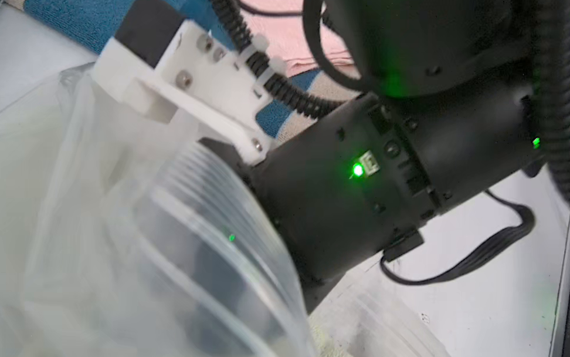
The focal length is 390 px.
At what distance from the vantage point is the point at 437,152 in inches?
4.84

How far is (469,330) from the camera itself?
298mm

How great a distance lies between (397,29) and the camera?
0.096 m

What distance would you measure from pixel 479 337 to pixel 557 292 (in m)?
0.100

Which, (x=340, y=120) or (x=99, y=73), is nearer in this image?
(x=340, y=120)

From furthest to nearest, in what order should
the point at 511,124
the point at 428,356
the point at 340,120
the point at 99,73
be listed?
the point at 428,356
the point at 99,73
the point at 340,120
the point at 511,124

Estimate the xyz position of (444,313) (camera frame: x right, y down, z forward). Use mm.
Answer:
(127, 100, 301)

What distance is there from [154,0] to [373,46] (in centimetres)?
10.7

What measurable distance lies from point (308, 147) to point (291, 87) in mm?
34

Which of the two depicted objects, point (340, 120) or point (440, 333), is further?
point (440, 333)

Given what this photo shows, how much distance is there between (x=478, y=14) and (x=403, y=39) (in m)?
0.018

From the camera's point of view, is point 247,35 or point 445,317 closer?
point 247,35

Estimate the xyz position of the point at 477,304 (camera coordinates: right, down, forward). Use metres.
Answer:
(0.159, 0.097, 0.310)

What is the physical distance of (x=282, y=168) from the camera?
0.464ft

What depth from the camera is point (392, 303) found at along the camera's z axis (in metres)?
0.298

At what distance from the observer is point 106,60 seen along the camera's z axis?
179 mm

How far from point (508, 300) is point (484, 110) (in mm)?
265

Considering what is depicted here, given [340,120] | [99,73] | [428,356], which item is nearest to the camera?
[340,120]

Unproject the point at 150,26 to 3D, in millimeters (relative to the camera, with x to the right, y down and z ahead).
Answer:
(-55, -59, 171)

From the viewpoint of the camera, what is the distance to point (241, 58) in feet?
0.511

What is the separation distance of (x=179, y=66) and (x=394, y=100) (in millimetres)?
95

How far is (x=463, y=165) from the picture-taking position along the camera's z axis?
4.84 inches

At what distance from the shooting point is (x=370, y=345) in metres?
0.278
